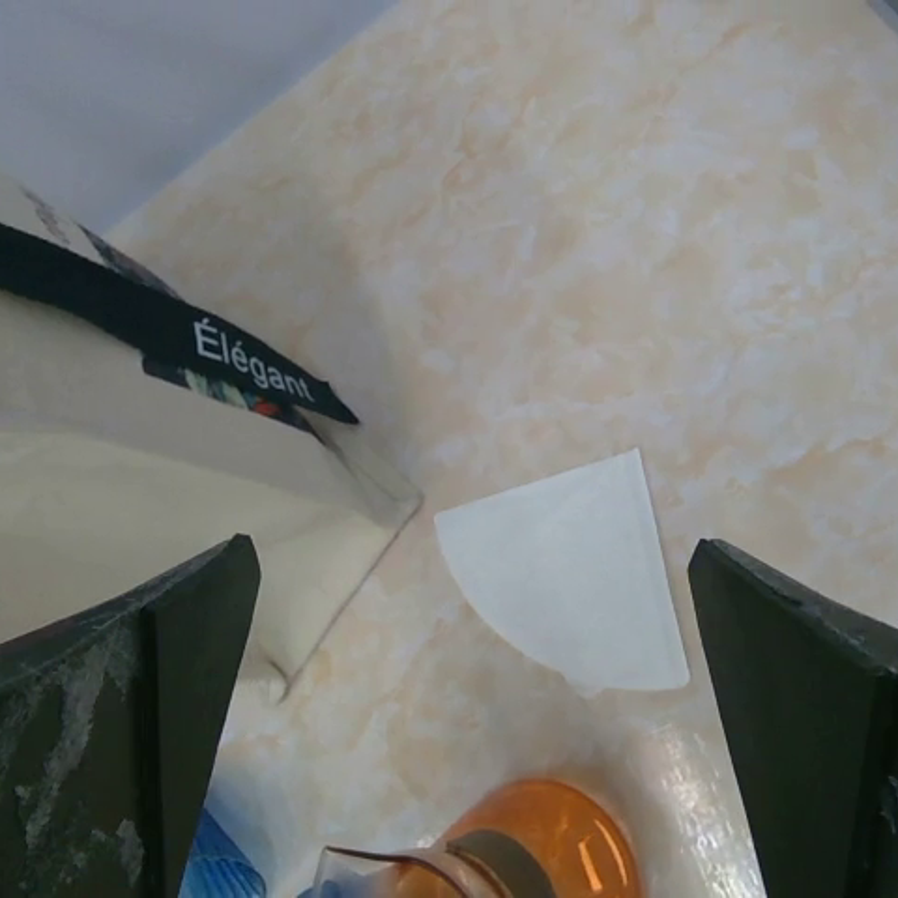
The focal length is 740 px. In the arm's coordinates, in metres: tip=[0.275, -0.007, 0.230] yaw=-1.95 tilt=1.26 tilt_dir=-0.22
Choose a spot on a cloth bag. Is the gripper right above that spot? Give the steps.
Cloth bag: at (66, 466)
Going straight down, the gripper lands at: (687, 647)
Error right in the picture ≈ -0.197 m
Error up in the picture ≈ 0.060 m
Picture right, in the arm's axes = (cos(yaw), sin(yaw)) = (cos(-1.95), sin(-1.95)) = (-0.370, -0.929)
Picture up, in the arm's axes = (-sin(yaw), cos(yaw)) = (0.929, -0.370)
Move = error right × picture right + error up × picture up = -0.197 × (-0.370, -0.929) + 0.060 × (0.929, -0.370) = (0.129, 0.161) m
Goal = tip + move = (0.275, -0.007) + (0.129, 0.161) = (0.404, 0.154) m
Length of the move = √(0.129² + 0.161²) = 0.206 m
Lined up (within 0.02 m)? 0.206 ≥ 0.02, so no
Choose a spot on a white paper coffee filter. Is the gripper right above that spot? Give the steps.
White paper coffee filter: at (556, 556)
Going straight down, the gripper lands at: (687, 647)
Error right in the picture ≈ -0.062 m
Error up in the picture ≈ 0.047 m
Picture right, in the arm's axes = (cos(yaw), sin(yaw)) = (cos(-1.95), sin(-1.95)) = (-0.370, -0.929)
Picture up, in the arm's axes = (-sin(yaw), cos(yaw)) = (0.929, -0.370)
Move = error right × picture right + error up × picture up = -0.062 × (-0.370, -0.929) + 0.047 × (0.929, -0.370) = (0.067, 0.040) m
Goal = tip + move = (0.275, -0.007) + (0.067, 0.040) = (0.342, 0.033) m
Length of the move = √(0.067² + 0.040²) = 0.078 m
Lined up (within 0.02 m)? 0.078 ≥ 0.02, so no
